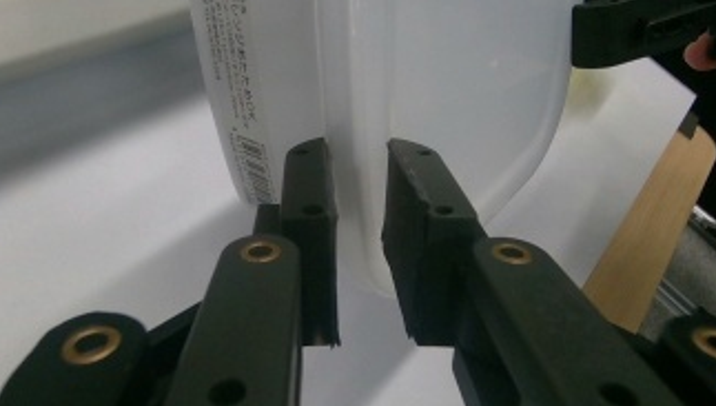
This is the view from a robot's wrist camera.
[request] How much distance separates the camera from the spot at (129,216)? [mm] Return JSON.
[reply] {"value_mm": 186}
[request] Guess how far the spot at (433,302) is from the lens. [mm] Return JSON.
[reply] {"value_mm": 86}
[request] How much more depth does the spot at (672,132) have than the spot at (366,402)? [mm] Return JSON.
[reply] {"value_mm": 225}
[request] How far is the spot at (433,302) from the spot at (366,85)? [mm] Return JSON.
[reply] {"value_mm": 47}
